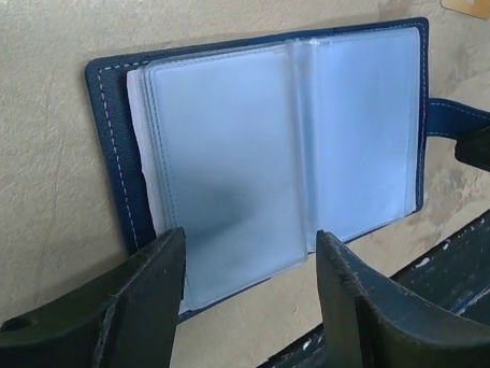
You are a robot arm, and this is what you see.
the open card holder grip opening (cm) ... 9
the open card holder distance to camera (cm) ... 17
